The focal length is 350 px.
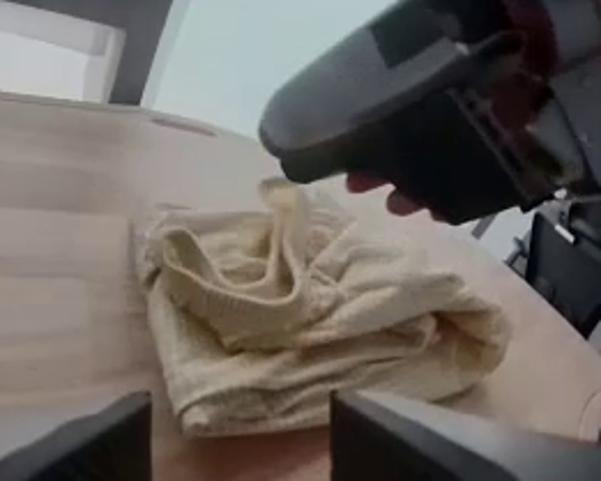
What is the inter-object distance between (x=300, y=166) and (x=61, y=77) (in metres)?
0.809

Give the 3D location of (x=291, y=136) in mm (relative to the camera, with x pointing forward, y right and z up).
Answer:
(134, -3, 41)

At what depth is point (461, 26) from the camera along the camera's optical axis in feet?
0.359

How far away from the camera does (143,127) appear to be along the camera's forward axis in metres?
0.459

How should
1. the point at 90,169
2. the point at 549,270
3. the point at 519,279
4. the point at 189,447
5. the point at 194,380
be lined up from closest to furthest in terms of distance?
the point at 194,380, the point at 189,447, the point at 90,169, the point at 519,279, the point at 549,270

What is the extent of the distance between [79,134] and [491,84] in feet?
1.362

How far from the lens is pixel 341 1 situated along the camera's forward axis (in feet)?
3.029

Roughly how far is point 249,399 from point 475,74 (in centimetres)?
15.1

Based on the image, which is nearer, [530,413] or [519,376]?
[530,413]

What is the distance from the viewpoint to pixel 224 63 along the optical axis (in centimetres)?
86.5

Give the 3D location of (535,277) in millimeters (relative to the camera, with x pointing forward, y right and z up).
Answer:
(1392, 1013, -161)

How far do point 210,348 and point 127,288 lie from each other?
0.109 metres

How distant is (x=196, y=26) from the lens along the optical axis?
76.3 cm

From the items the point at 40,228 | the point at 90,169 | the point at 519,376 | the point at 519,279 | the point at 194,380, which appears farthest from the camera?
the point at 519,279

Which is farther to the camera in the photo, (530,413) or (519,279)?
(519,279)

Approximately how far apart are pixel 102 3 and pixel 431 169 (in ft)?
2.529

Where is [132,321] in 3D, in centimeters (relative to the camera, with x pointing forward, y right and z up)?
(19.6, -10.3, -5.1)

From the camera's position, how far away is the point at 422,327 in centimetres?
17.7

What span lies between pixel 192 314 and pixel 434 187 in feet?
0.396

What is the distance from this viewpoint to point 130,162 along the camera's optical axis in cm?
35.6

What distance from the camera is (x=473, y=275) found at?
1.966 ft

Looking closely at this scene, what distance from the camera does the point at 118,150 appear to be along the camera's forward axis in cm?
36.6
